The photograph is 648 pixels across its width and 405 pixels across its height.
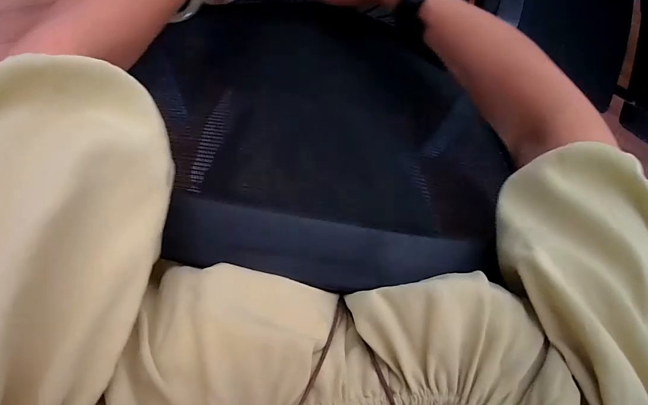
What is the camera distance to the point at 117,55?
21.4 centimetres

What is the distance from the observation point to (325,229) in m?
0.191

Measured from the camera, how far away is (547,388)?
0.121 m

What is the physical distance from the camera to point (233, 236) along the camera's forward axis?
0.601 ft

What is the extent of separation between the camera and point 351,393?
0.480 ft

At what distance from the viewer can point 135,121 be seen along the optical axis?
0.463 feet

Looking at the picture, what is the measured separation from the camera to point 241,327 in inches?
5.49

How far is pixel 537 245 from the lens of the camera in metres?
0.161

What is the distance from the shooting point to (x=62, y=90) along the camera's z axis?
0.117 meters
